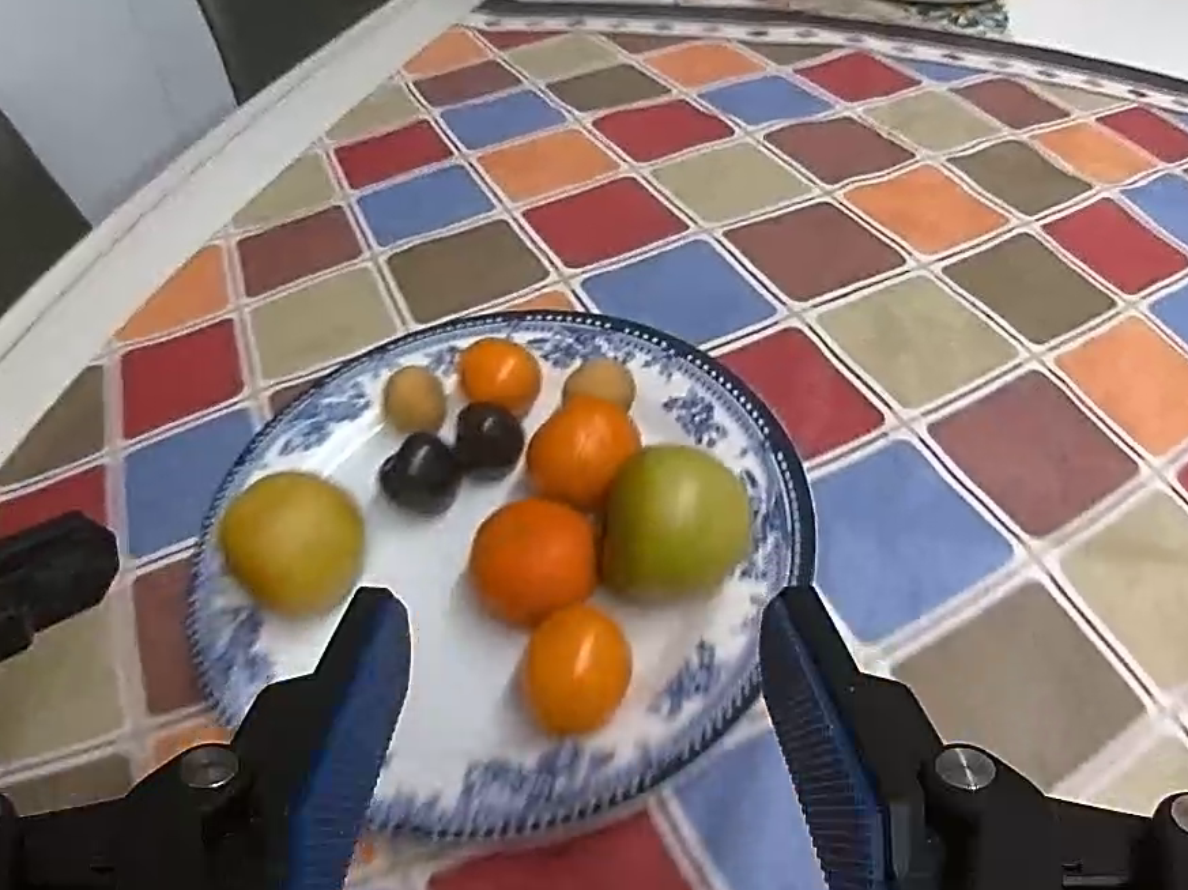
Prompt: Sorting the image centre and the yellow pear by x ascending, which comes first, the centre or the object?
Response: the object

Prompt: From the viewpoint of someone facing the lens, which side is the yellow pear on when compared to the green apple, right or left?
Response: right

